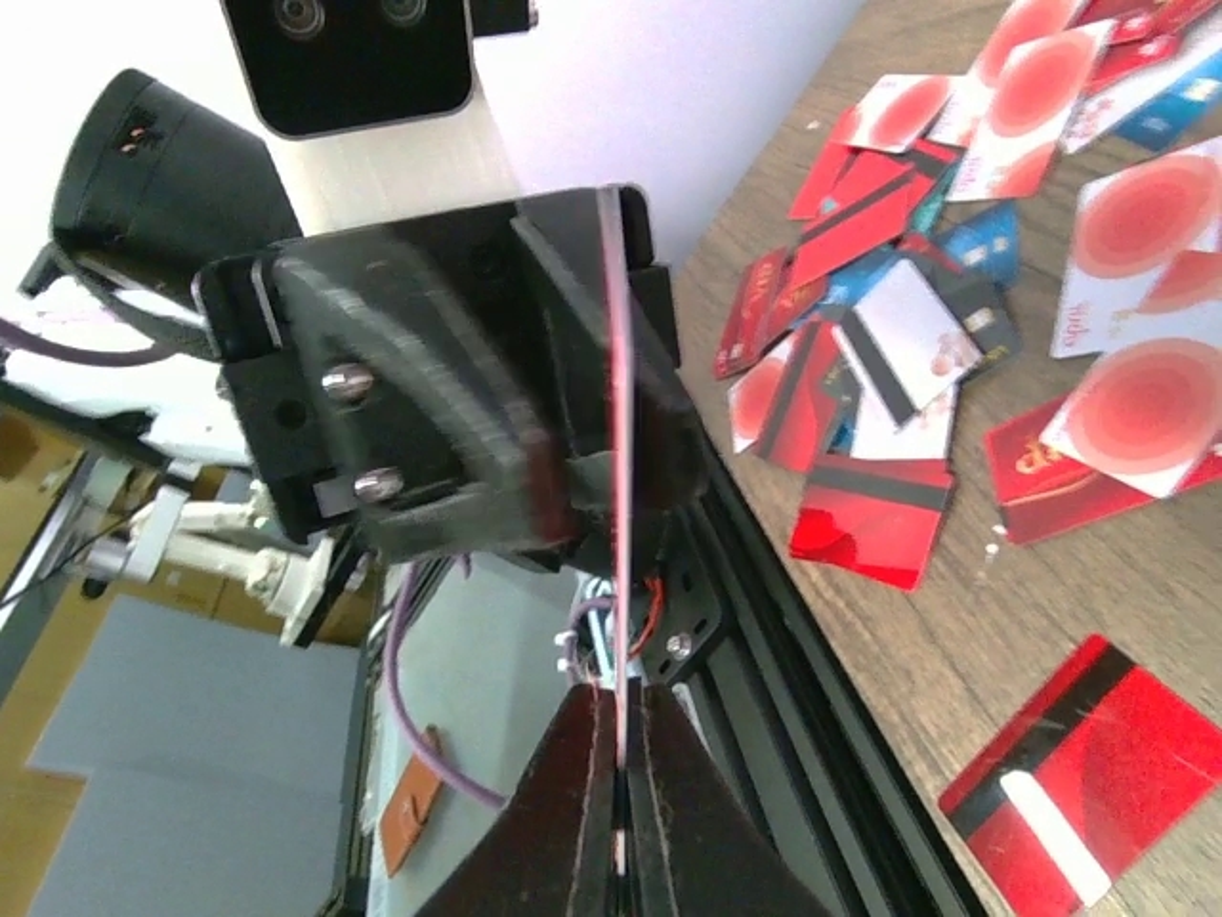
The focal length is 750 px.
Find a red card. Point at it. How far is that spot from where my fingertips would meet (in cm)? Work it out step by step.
Where the fingertips would meet: at (619, 727), depth ≈ 9.5 cm
Red card: at (1104, 755), depth ≈ 23.4 cm
Forward = object depth − fingertip depth = 23.4 − 9.5 = 13.9 cm
Right of the fingertips ≈ 15.7 cm
Down from the fingertips ≈ 6.0 cm
Total distance = √(forward² + right² + down²) = √(13.9² + 15.7² + 6.0²) = 21.8 cm
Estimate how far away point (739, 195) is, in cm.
60.5
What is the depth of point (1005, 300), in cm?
33.8
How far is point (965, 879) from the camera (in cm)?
25.5
